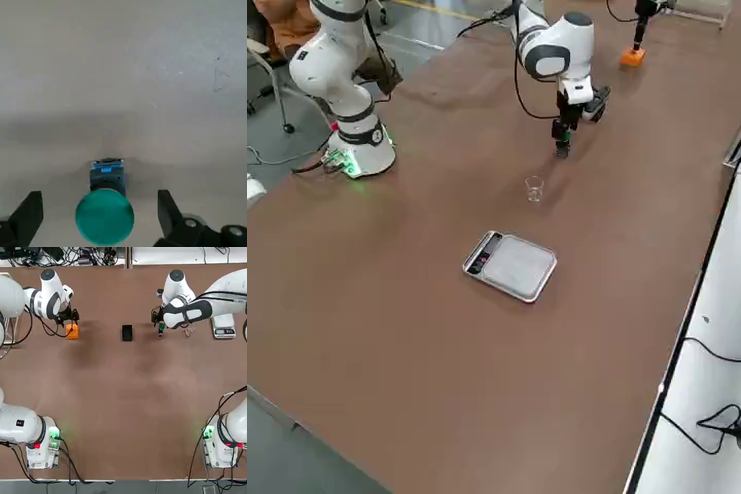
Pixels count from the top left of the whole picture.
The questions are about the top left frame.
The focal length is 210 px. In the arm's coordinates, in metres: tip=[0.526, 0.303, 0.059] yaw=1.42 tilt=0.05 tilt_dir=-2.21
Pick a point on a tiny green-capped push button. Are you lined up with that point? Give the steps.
Tiny green-capped push button: at (104, 214)
Where the gripper would land: (101, 192)
Error right in the image ≈ 0.004 m
Error up in the image ≈ -0.004 m
Image right, in the arm's axes = (cos(yaw), sin(yaw)) = (cos(1.42), sin(1.42)) = (0.150, 0.989)
Image up, in the arm's axes = (-sin(yaw), cos(yaw)) = (-0.989, 0.150)
Move = error right × image right + error up × image up = 0.004 × (0.150, 0.989) + (-0.004) × (-0.989, 0.150) = (0.005, 0.003) m
Goal = tip + move = (0.526, 0.303) + (0.005, 0.003) = (0.531, 0.306) m
Distance to move = √(0.005² + 0.003²) = 0.006 m
Lined up (within 0.02 m)? 0.006 < 0.02, so yes
